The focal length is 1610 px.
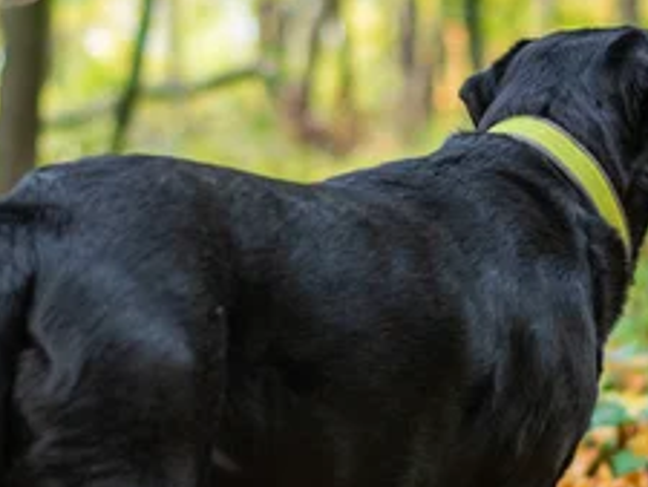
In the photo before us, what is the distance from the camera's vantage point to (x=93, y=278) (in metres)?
2.84

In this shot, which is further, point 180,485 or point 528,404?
point 528,404

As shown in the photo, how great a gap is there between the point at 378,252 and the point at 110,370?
64cm

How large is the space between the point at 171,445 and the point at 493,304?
0.85 metres

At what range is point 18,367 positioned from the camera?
9.38 ft

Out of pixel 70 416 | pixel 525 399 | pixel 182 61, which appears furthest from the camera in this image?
pixel 182 61

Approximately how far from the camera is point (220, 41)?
47524mm

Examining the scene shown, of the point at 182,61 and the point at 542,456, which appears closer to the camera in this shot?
the point at 542,456

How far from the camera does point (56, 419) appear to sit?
111 inches

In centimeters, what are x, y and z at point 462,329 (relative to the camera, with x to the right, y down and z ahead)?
(28, 18, 326)

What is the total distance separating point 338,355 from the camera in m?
3.06

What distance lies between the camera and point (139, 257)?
286 centimetres

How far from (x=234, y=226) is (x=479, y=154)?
0.91 meters

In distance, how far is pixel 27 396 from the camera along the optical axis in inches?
112

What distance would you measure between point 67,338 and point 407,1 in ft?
86.5

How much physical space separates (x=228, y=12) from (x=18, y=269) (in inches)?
1667

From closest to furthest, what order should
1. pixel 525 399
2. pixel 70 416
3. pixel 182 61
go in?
1. pixel 70 416
2. pixel 525 399
3. pixel 182 61

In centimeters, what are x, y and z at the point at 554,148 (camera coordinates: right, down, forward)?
(55, -23, 383)

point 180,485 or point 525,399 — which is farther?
point 525,399

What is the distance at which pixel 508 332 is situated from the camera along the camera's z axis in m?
3.38

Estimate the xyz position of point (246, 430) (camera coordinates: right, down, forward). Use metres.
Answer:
(-0.14, 0.35, 2.99)

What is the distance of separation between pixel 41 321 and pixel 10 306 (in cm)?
6

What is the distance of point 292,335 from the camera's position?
3.01 metres
